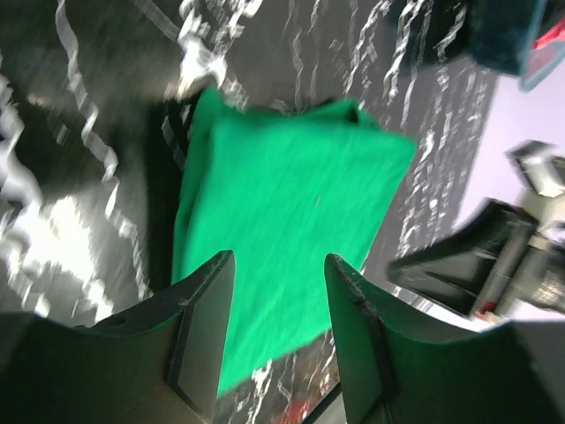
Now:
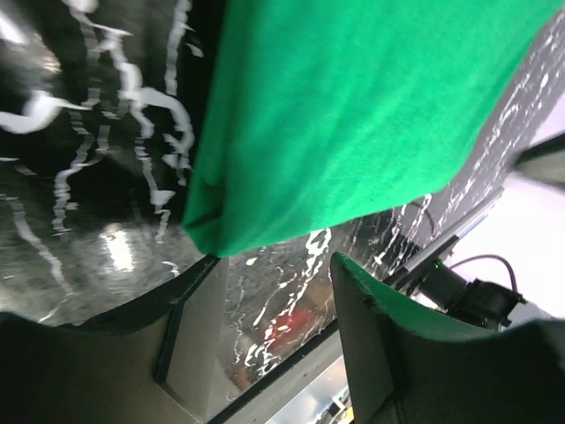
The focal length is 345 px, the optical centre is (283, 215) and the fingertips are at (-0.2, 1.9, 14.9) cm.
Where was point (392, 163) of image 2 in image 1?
[284, 328]
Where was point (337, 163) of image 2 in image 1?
[249, 336]
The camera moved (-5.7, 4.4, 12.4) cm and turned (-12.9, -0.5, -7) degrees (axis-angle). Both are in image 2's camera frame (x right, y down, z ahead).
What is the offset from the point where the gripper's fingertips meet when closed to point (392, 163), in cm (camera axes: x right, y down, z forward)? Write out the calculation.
In image 1: (284, 328)
Lens distortion: small
Without the rotation = (284, 328) rotated by (12.9, 0.5, 7) degrees = (278, 246)
Disparity in x = 278 - 392 = -114 px
Pixels from centre = 278 - 283 = -5 px
Depth = (focal length · move right - pixels from centre · move ahead) / disparity = (345 · (-5.7) - (-5) · 12.4) / (-114) = (-1966.5 - (-62)) / (-114) = -1904.5 / (-114) = 16.7 cm
Right of the camera = (x - centre x) · depth / focal length = (392 - 283) · 16.7 / 345 = 5.3 cm
Down from the camera = (y - centre y) · depth / focal length = (163 - 215) · 16.7 / 345 = -2.5 cm
Offset = (right, down, depth) - fingertips = (5.3, -2.5, 16.7) - (-0.2, 1.9, 14.9) = (5.5, -4.4, 1.8) cm
Between the fingers? no
